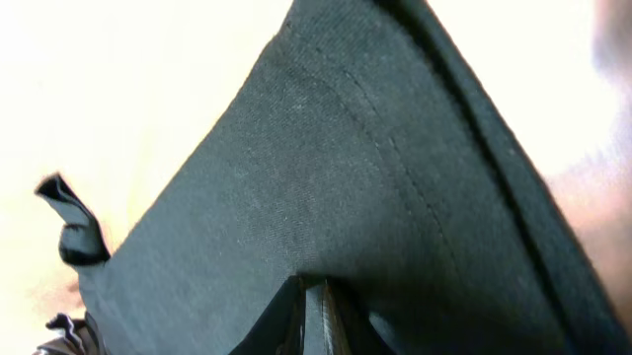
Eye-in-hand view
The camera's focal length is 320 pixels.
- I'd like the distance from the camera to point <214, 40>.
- 9.5 cm
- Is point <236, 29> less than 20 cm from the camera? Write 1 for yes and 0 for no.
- 1
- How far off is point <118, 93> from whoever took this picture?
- 15.6 cm
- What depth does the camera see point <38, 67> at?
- 24.1 cm
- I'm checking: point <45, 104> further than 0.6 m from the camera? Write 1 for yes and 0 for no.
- 0
